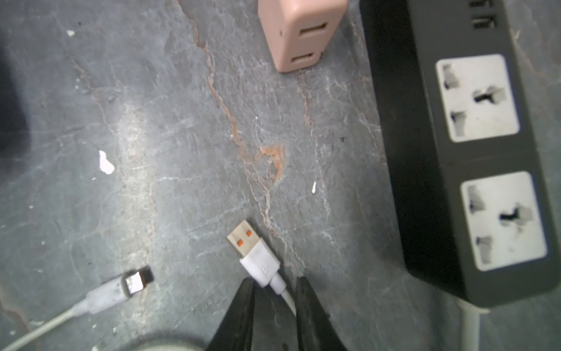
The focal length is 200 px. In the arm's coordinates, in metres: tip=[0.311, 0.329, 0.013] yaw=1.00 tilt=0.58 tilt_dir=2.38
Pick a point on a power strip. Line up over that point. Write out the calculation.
Power strip: at (478, 232)
Where the gripper would land: (275, 285)
Error right in the picture ~ 0.080 m
Error up in the picture ~ 0.027 m
Picture right, in the arm's axes = (cos(yaw), sin(yaw)) = (cos(1.00), sin(1.00)) = (0.540, 0.841)
Picture up, in the arm's axes = (-sin(yaw), cos(yaw)) = (-0.841, 0.540)
Move = error right * picture right + error up * picture up = 0.080 * (0.540, 0.841) + 0.027 * (-0.841, 0.540) = (0.020, 0.082) m
Target = tip + move = (0.311, 0.329) + (0.020, 0.082) = (0.331, 0.411) m
Distance to move = sqrt(0.020**2 + 0.082**2) = 0.084 m
Lined up before the move (within 0.02 m)? 0.084 >= 0.02, so no
